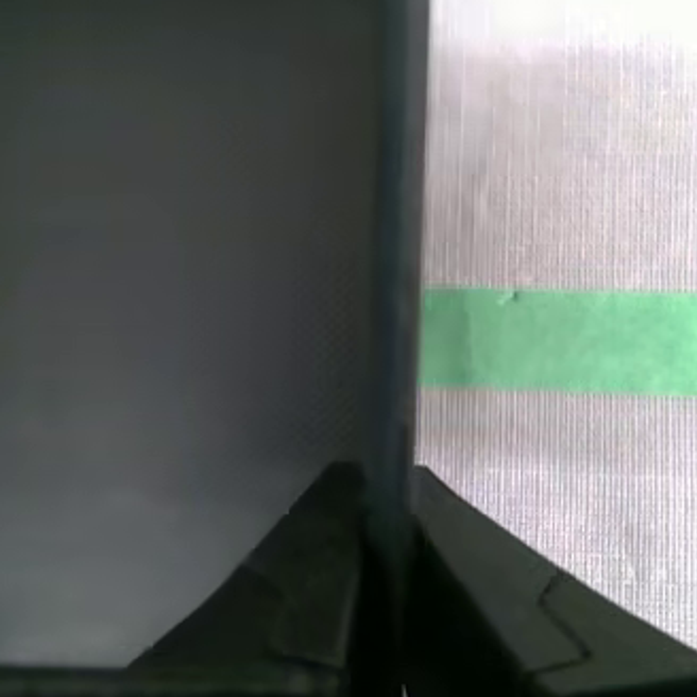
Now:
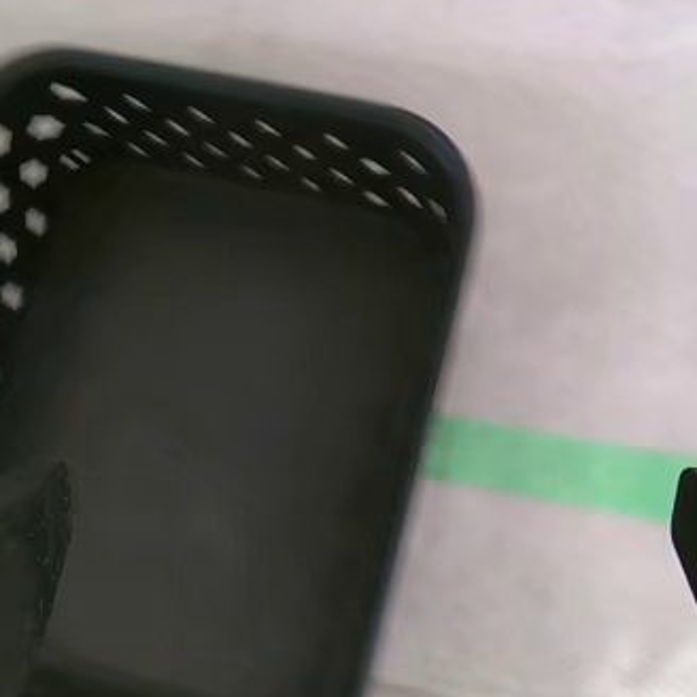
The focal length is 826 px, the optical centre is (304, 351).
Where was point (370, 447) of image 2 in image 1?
[348, 352]
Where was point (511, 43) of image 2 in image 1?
out of view
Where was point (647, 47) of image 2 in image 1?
out of view
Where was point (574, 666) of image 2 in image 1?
out of view
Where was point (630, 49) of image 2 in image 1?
out of view
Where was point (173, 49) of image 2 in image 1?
out of view
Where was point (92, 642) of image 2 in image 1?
out of view
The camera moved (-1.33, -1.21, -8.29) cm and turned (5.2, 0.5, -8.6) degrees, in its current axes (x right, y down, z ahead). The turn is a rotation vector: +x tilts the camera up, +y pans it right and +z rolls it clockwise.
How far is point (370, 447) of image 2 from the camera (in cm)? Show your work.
Same point in image 1: (348, 352)
Lens distortion: small
With the camera's turn undone = (348, 352) rotated by (-5.2, -0.5, 8.6) degrees = (335, 433)
Disparity in x = 335 - 370 = -35 px
Pixels from centre = 335 - 304 = 31 px
Depth = (focal length * move right - pixels from centre * move ahead) / disparity = (826 * (-1.33) - 31 * (-8.29)) / (-35) = (-1098.58 - (-256.99)) / (-35) = -841.59 / (-35) = 24.0 cm
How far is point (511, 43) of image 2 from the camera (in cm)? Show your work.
Same point in image 1: out of view, so can't triangulate
Depth ≈ 25.4 cm
